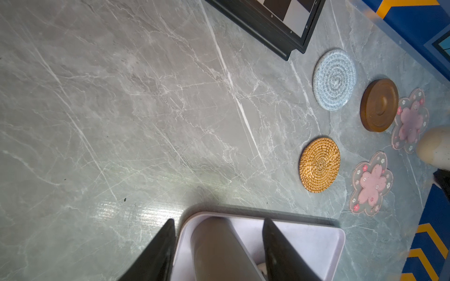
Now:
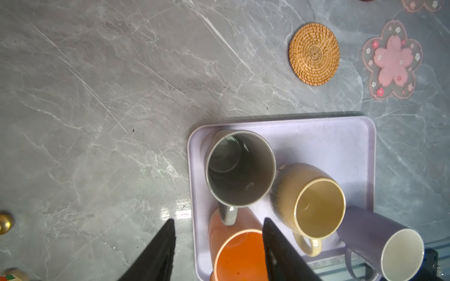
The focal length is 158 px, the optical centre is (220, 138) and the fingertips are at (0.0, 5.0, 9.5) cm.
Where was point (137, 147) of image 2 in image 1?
[123, 219]
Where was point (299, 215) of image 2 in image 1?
out of view
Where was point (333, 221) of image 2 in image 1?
out of view
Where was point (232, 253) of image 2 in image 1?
out of view
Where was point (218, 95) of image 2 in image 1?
[227, 182]
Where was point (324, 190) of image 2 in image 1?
out of view
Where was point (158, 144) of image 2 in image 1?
[149, 220]
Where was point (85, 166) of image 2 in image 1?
[49, 230]
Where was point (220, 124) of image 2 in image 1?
[220, 215]
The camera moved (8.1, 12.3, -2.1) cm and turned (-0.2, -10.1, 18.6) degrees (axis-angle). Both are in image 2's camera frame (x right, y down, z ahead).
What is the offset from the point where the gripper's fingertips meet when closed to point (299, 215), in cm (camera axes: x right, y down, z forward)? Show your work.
Match in image 1: out of view, so can't triangulate
Depth by eye ≈ 26.2 cm
Right of the camera ≈ 13.3 cm
Down from the camera ≈ 12.0 cm
From the fingertips = (right, down, depth) − fingertips = (13.3, 12.0, 26.2) − (0.0, 5.0, 9.5) = (13.3, 7.0, 16.7) cm
Between the fingers? no
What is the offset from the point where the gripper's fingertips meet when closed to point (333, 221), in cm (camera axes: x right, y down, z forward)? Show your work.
Match in image 1: out of view, so can't triangulate
Depth by eye ≈ 23.5 cm
Right of the camera ≈ 17.0 cm
Down from the camera ≈ 11.7 cm
From the fingertips = (right, down, depth) − fingertips = (17.0, 11.7, 23.5) − (0.0, 5.0, 9.5) = (17.0, 6.7, 14.0) cm
Between the fingers? no
